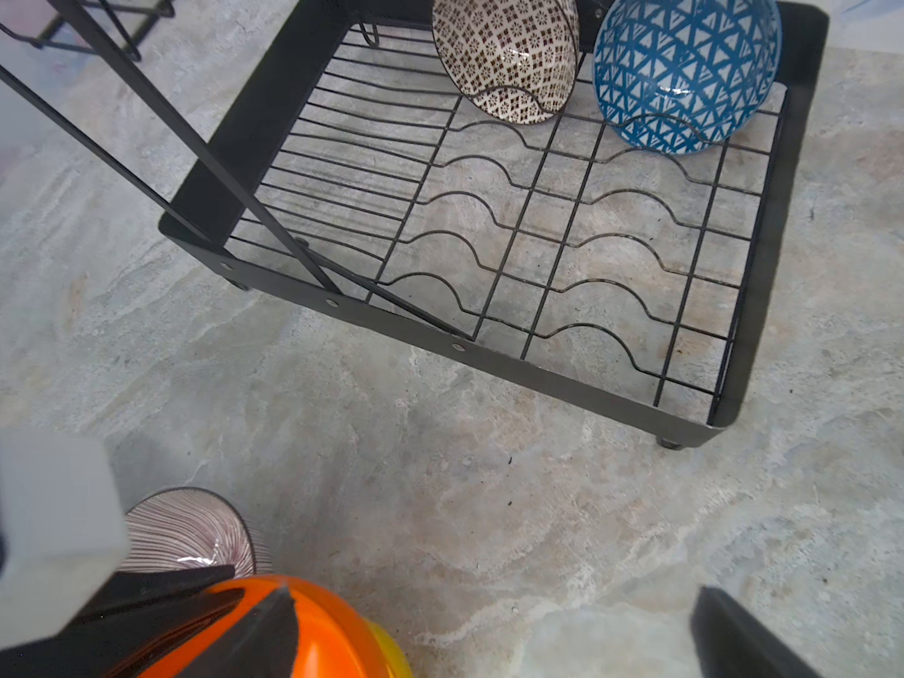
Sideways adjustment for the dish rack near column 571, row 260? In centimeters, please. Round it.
right by 6 cm
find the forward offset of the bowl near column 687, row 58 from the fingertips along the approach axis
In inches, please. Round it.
12 in
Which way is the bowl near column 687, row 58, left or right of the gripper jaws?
right
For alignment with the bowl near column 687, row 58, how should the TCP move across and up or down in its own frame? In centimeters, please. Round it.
right by 15 cm, then up by 14 cm
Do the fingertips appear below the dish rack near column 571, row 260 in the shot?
yes
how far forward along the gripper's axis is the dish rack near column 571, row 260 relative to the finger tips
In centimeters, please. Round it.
26 cm
